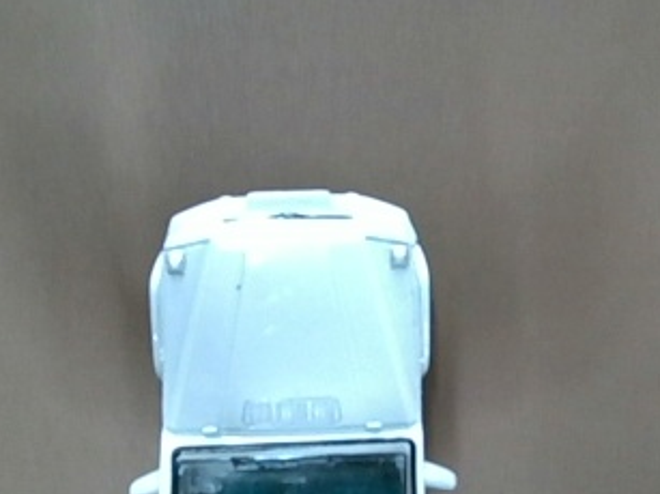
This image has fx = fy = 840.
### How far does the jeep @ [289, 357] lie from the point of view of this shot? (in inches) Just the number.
5.6

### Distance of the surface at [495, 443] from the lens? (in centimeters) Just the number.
18.2

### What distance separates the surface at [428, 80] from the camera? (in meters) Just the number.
0.172

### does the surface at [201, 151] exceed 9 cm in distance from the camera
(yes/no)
yes

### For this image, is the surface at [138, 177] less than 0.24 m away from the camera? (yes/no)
yes

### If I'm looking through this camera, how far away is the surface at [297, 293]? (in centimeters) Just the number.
14.1

